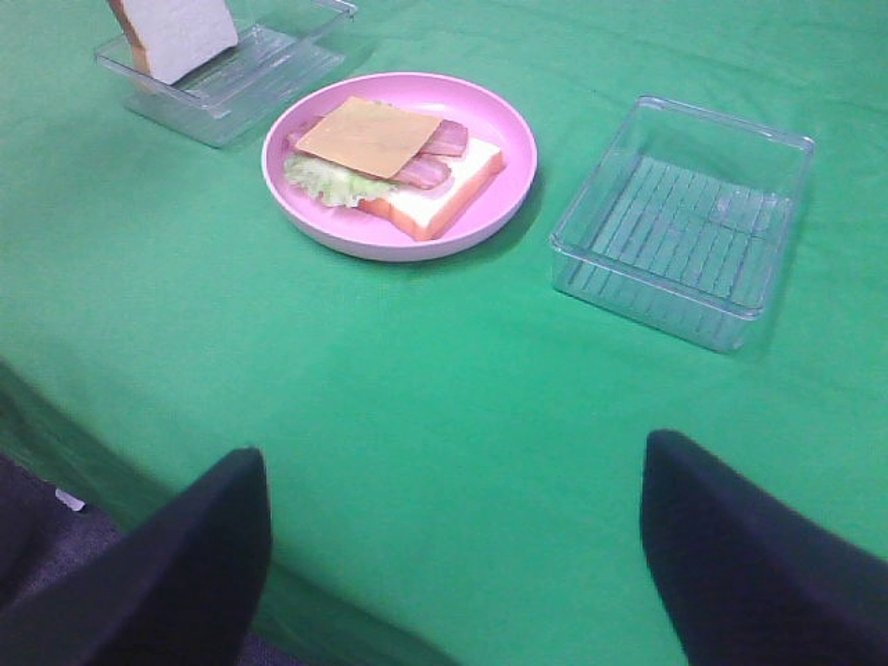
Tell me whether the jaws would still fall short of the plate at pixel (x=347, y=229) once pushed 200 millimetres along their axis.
Yes.

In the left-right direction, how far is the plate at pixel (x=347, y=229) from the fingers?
6.1 centimetres left.

